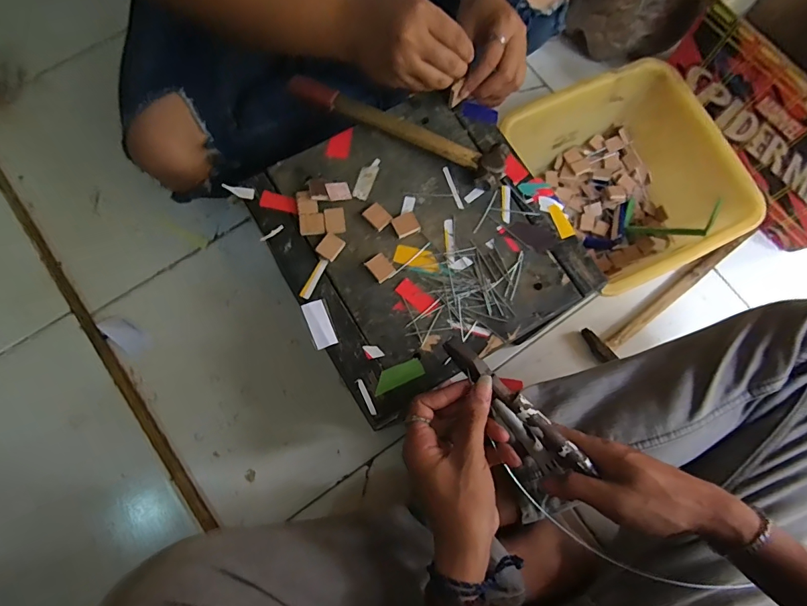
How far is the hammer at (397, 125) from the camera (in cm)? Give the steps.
Edge pixels: (289, 90), (506, 166)
Real size across the view ≈ 23.8 cm
Apparent size = √((506 - 289)² + (166 - 90)²) = 230 px
Focal length ≈ 430 px
Distance = focal length × real size / apparent size = 430 × 23.8 / 230 = 44.5 cm
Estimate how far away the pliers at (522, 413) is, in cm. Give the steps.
Edge pixels: (450, 339), (586, 475)
Real size across the view ≈ 16.9 cm
Apparent size = √((586 - 450)² + (475 - 339)²) = 192 px
Distance = focal length × real size / apparent size = 430 × 16.9 / 192 = 37.8 cm
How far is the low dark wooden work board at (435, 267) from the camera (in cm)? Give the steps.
Edge pixels: (356, 125), (494, 354)
Real size across the view ≈ 26.6 cm
Apparent size = √((494 - 356)² + (354 - 125)²) = 267 px
Distance = focal length × real size / apparent size = 430 × 26.6 / 267 = 42.8 cm
